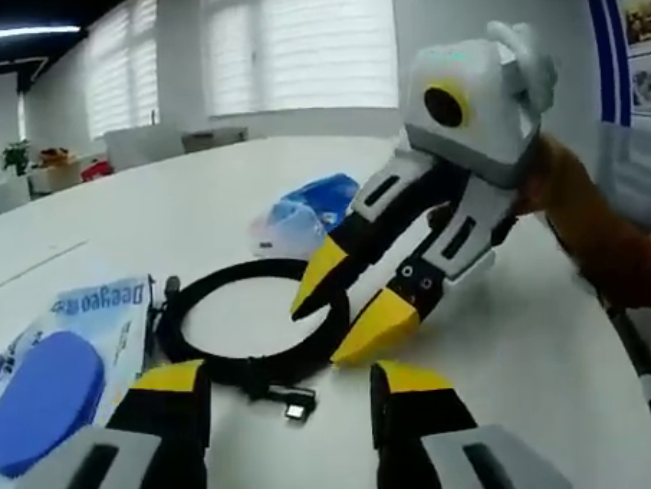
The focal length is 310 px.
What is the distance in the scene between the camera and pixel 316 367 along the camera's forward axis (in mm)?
157

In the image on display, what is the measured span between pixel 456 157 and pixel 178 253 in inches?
10.36

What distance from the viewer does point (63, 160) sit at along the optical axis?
2072mm

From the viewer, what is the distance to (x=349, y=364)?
0.16m

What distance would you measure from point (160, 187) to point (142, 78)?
3.04 meters

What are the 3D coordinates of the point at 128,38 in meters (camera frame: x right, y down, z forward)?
(-2.239, -2.380, 2.359)

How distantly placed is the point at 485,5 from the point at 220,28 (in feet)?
7.26

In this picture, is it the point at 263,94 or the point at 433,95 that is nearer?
the point at 433,95

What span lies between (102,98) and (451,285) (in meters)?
4.36

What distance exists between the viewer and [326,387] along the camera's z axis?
144 mm

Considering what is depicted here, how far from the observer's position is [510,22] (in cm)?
139.8

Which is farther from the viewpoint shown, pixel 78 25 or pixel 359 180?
pixel 78 25

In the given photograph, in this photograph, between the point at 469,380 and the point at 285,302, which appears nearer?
the point at 469,380

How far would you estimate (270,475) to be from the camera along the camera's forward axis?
97 mm

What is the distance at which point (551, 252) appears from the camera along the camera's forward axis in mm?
269

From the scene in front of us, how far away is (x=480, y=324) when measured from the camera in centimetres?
18.2

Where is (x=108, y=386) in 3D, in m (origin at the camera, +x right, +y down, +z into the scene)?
(-0.106, 0.074, 0.111)

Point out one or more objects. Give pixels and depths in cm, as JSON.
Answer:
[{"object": "white table", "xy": [533, 363], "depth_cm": 14.2}]
